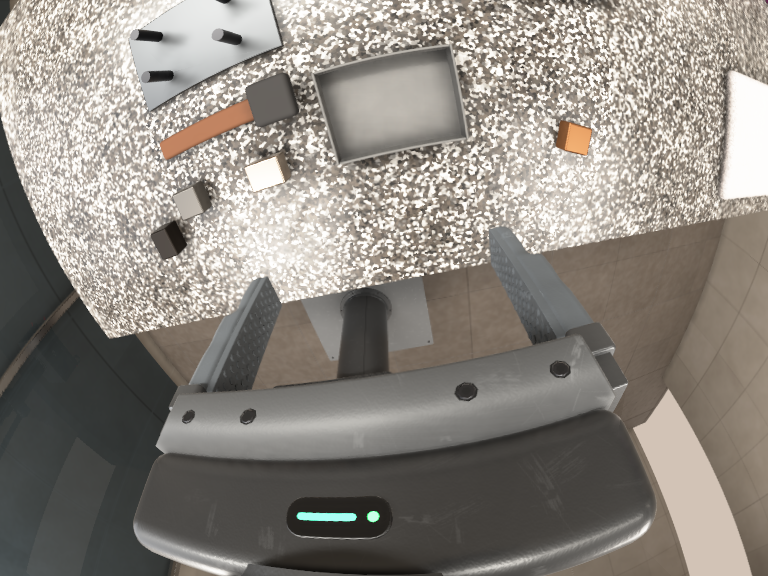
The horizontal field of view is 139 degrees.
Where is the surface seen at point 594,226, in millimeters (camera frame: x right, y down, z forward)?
(320, -94, 404)

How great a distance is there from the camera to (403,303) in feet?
3.90

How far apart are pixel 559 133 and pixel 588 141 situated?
39 mm

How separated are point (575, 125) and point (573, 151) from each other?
3.4 cm

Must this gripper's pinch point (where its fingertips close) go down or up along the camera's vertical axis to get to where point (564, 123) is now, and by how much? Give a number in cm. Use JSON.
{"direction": "up", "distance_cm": 19.2}

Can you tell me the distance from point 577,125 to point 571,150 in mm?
33

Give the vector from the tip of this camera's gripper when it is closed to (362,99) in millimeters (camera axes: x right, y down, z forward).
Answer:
(-21, -201, 157)

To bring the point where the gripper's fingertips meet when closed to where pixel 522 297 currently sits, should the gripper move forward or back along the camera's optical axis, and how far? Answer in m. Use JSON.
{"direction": "back", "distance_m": 0.045}

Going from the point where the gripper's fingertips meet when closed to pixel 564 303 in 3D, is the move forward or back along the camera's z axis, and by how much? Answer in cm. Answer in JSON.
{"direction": "back", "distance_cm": 6.5}

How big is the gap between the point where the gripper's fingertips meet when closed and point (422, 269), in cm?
29.7

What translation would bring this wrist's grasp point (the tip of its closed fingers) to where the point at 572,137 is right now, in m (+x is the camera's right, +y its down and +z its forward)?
(0.232, -0.173, 0.154)

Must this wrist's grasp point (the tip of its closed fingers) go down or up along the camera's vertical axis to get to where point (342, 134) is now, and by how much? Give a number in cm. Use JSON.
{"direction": "up", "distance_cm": 16.7}

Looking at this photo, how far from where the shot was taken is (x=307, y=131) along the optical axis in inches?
13.12

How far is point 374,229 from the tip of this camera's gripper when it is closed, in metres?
0.26

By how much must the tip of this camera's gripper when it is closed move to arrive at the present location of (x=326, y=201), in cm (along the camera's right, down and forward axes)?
(-6.9, -9.9, 23.1)

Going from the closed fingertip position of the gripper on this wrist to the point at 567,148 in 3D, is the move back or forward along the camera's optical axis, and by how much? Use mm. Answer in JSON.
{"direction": "forward", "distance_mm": 163}

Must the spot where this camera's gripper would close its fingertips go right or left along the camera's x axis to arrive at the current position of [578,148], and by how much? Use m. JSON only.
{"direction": "right", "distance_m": 0.244}

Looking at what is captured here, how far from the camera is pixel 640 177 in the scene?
0.35 metres

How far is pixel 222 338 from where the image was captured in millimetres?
118

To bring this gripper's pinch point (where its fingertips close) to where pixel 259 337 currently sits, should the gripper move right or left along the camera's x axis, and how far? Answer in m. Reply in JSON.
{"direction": "left", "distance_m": 0.053}
